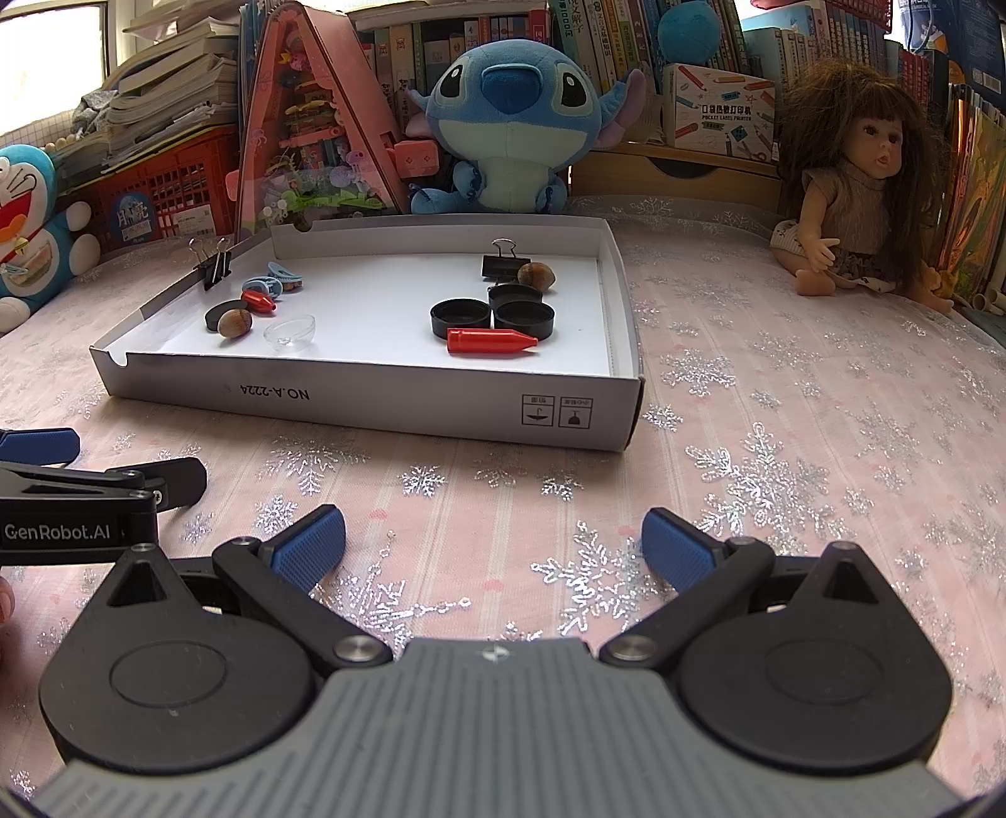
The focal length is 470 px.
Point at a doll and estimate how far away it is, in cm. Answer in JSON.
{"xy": [848, 208], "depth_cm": 31.7}
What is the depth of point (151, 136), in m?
0.378
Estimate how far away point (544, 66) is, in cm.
29.6
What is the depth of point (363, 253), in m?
0.375
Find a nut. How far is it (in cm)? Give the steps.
Pixel: (535, 275)
Endpoints: (519, 268), (554, 283)
Apparent span = sqrt((554 - 519)^2 + (283 - 268)^2) = 38 px
Actual span: about 2.4 cm
Depth = focal length * actual span / apparent span = 470 * 2.4 / 38 = 29.7 cm
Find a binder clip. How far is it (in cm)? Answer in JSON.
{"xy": [503, 265], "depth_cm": 31.0}
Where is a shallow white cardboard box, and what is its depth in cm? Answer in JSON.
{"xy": [376, 384], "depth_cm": 17.8}
